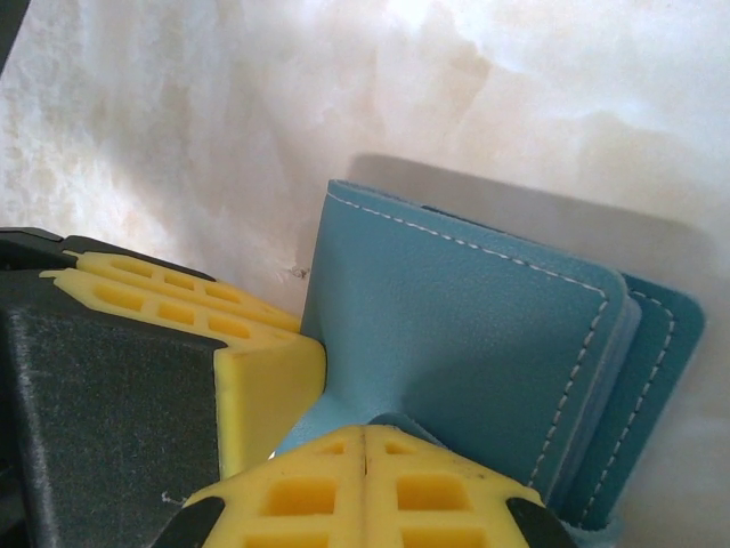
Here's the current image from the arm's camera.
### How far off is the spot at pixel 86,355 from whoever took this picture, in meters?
Close to 0.076 m.

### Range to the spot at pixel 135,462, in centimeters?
Roughly 8.4 cm from the viewpoint.

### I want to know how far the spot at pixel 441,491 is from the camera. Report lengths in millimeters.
About 71 mm from the camera.

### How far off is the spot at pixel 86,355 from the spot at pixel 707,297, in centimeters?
10.4 cm or so.

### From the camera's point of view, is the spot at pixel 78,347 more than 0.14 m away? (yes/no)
No

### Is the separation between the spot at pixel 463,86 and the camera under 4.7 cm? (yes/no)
No

